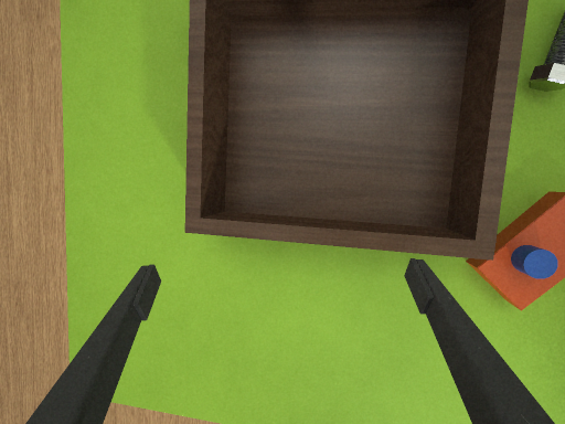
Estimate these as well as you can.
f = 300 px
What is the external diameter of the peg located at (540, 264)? ~16 mm
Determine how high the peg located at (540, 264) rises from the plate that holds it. ~12 mm
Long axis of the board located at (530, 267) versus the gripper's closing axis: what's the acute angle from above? ~44 degrees
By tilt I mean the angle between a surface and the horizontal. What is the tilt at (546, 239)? ~0 degrees
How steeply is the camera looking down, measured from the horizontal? ~79 degrees
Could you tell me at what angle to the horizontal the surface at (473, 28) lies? ~88 degrees
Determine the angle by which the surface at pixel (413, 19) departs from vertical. ~90 degrees
